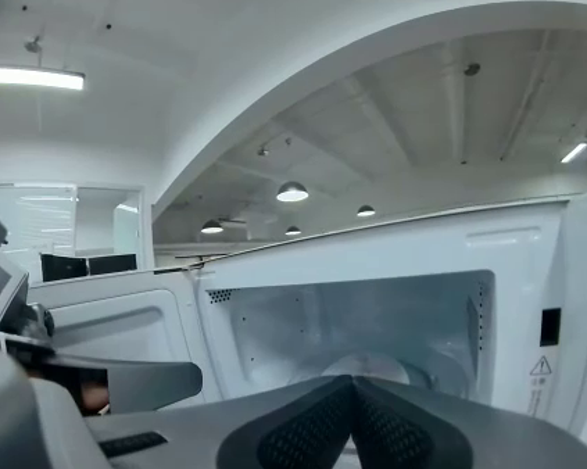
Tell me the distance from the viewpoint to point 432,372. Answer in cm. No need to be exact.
22 cm
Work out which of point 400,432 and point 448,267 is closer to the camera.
Point 400,432
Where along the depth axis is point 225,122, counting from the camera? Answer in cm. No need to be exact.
165 cm
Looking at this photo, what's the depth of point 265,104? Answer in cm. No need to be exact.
143 cm
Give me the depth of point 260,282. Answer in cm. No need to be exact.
18 cm
